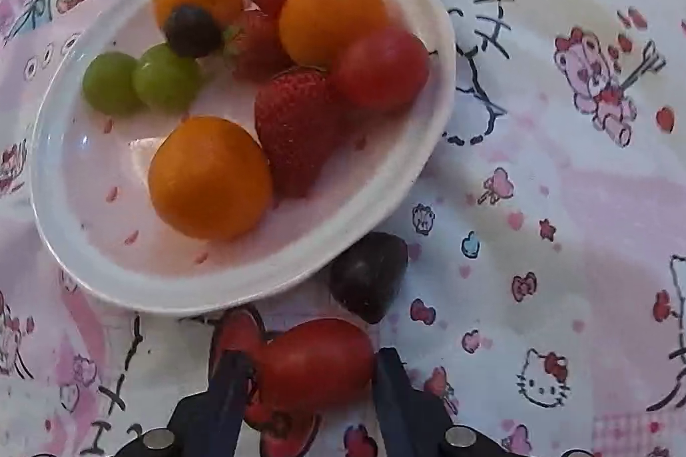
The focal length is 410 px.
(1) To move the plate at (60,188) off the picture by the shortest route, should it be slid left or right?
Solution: Left.
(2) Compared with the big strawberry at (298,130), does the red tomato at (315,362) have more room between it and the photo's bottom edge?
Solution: No.
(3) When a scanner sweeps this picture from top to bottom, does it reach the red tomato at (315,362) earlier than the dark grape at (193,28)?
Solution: No.
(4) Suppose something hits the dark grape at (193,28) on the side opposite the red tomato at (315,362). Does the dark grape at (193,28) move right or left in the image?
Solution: Right.
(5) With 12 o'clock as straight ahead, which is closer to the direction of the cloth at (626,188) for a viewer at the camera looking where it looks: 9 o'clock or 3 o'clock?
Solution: 3 o'clock.
